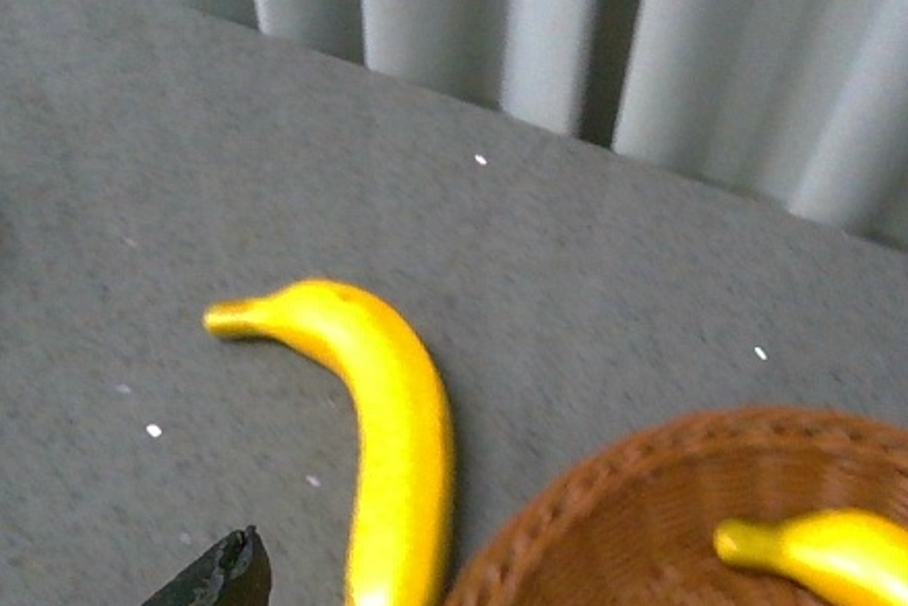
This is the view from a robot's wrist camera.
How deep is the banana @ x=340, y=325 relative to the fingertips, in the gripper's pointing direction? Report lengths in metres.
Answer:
0.237 metres
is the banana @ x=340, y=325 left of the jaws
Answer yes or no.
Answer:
yes
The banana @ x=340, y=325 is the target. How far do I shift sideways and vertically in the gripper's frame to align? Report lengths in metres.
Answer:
left: 0.082 metres / down: 0.094 metres
